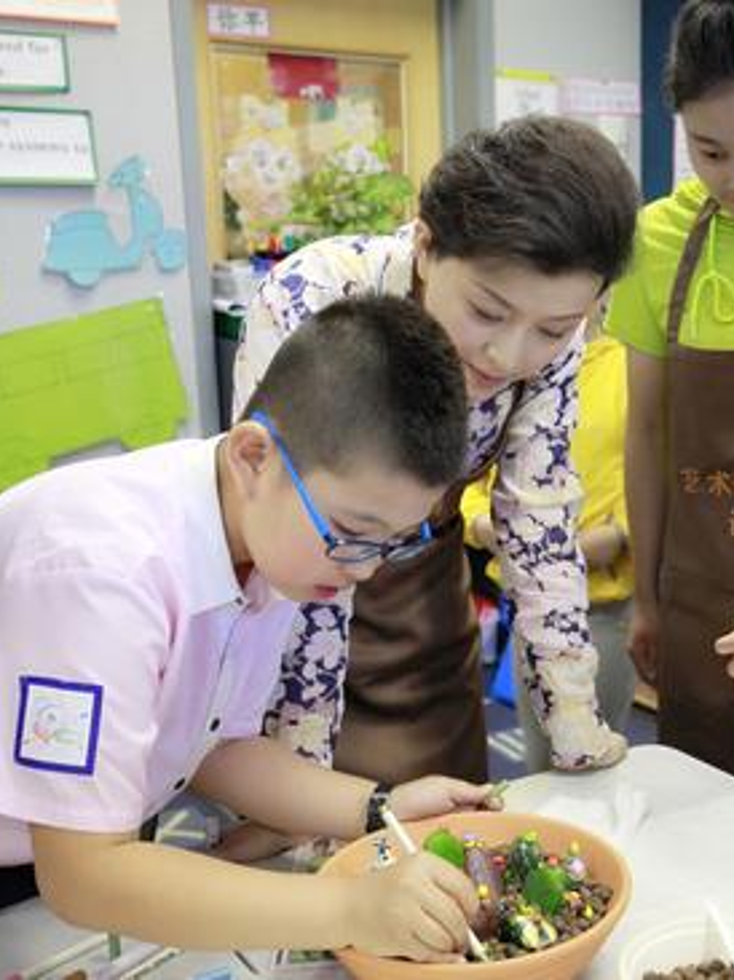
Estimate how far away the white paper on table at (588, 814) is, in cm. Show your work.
Opposite edges: (551, 796), (638, 832)
Physical size: about 9.4 cm
Size in the image = sqrt((638 - 551)^2 + (832 - 796)^2) = 94 px
Focal length: about 1120 px
Distance from the camera = focal length * physical size / size in the image = 1120 * 9.4 / 94 = 112.0 cm
